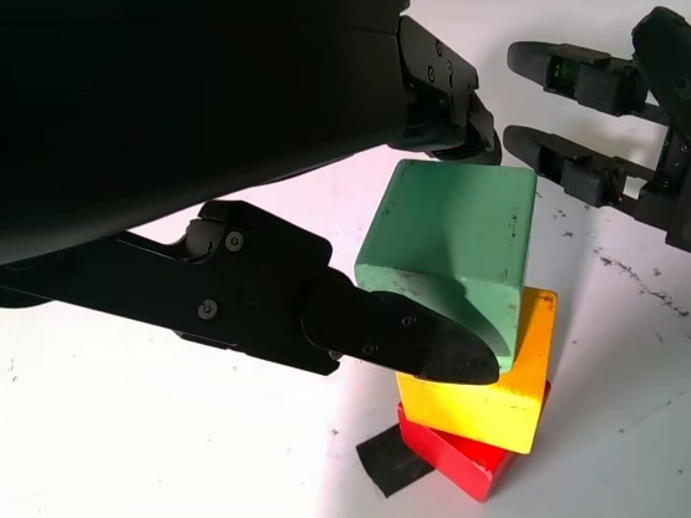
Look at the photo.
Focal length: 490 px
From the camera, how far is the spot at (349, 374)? 26.4 cm
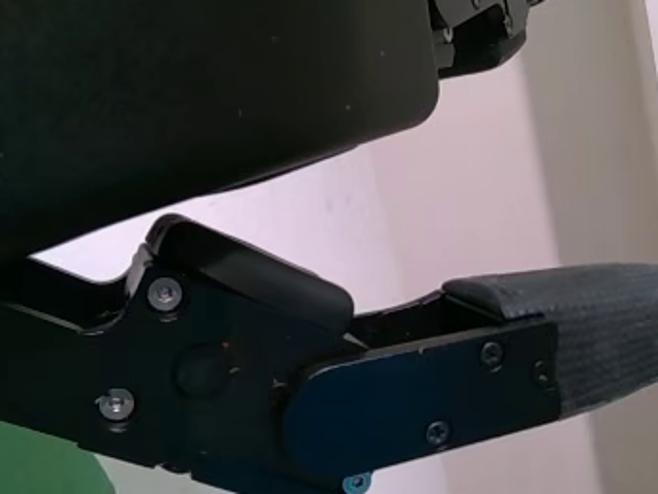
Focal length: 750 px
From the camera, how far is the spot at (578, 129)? 52.6 cm
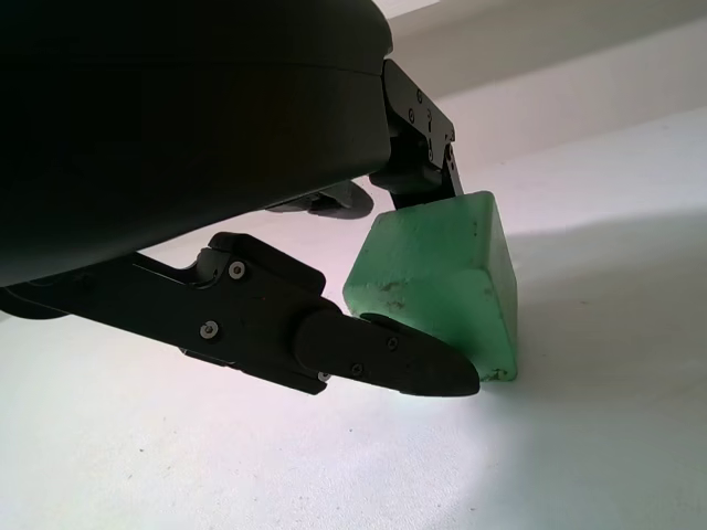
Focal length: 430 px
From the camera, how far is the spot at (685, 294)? 15.3 cm
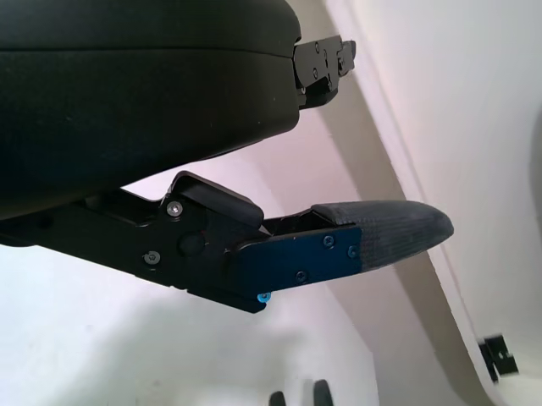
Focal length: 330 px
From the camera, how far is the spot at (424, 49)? 46.1 cm
